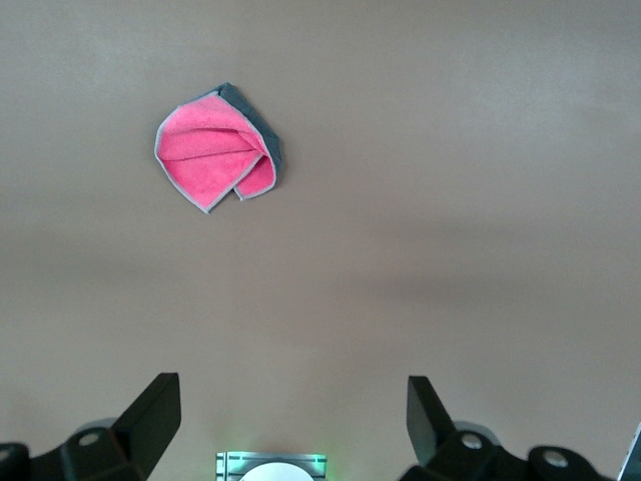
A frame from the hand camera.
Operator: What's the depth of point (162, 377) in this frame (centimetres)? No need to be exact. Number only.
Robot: 14
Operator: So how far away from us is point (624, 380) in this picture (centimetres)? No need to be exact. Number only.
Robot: 67
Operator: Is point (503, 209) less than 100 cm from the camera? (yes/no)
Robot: yes
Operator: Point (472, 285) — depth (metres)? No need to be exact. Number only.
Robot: 0.60
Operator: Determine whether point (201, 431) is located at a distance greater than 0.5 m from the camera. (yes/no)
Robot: yes
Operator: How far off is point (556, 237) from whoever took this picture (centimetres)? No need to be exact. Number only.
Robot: 59
